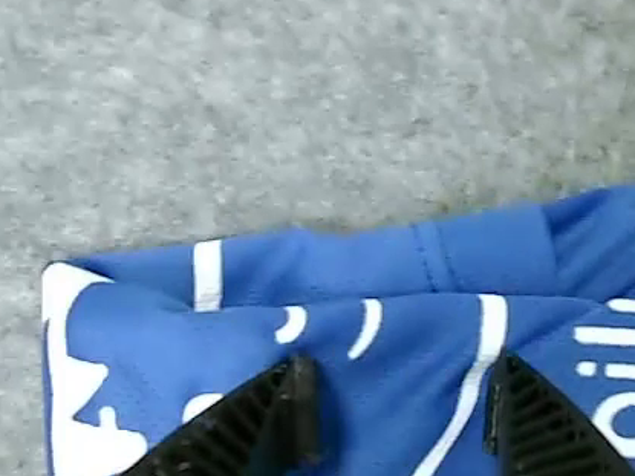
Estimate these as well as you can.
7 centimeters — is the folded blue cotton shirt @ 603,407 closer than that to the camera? no
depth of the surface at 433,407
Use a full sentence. The range from the camera to the surface at 433,407 is 12.6 centimeters.
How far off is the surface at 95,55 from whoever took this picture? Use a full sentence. The distance between the lens and the surface at 95,55 is 14.2 centimeters.
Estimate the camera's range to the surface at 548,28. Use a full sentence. The distance from the camera to the surface at 548,28 comes out to 14.6 centimeters.
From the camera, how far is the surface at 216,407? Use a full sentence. The camera depth at the surface at 216,407 is 11.0 centimeters.
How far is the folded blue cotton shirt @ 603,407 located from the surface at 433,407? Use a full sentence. The real-world distance between the folded blue cotton shirt @ 603,407 and the surface at 433,407 is approximately 3.1 centimeters.
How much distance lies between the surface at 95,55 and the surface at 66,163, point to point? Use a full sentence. A string stretched from the surface at 95,55 to the surface at 66,163 would measure 2.2 centimeters.
